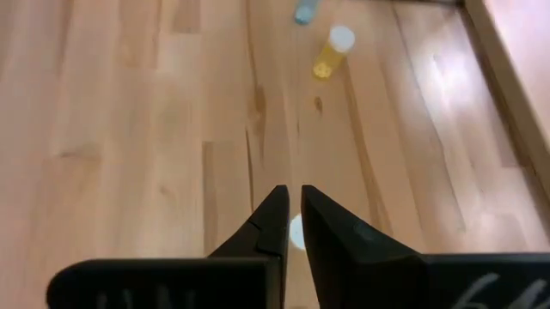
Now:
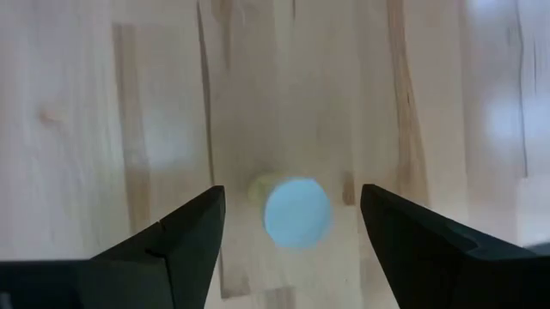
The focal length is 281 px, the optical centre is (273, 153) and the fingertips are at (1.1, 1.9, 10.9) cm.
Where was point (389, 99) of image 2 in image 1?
[360, 180]
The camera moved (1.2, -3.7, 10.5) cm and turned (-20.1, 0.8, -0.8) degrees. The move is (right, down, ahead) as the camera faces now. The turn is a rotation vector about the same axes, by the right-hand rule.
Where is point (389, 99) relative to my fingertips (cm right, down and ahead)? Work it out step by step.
Same point in image 1: (360, 180)
Lens distortion: small
Without the rotation = (360, 180) rotated by (20.1, -0.8, 0.8) degrees = (358, 81)
Shift in x = 358 − 389 = -31 px
Pixels from centre = 358 − 273 = 85 px
Depth = (focal length × move right − pixels from centre × move ahead) ÷ shift = (281 × 1.2 − 85 × 10.5) ÷ (-31) = (337.2 − 892.5) ÷ (-31) = -555.3 ÷ (-31) = 17.9 cm
Right of the camera = (x − centre x) × depth ÷ focal length = (389 − 273) × 17.9 ÷ 281 = 7.4 cm
Down from the camera = (y − centre y) × depth ÷ focal length = (99 − 153) × 17.9 ÷ 281 = -3.4 cm
From the fingertips = (right, down, depth) − fingertips = (7.4, -3.4, 17.9) − (1.1, 1.9, 10.9) = (6.3, -5.3, 7.0) cm
Between the fingers? no
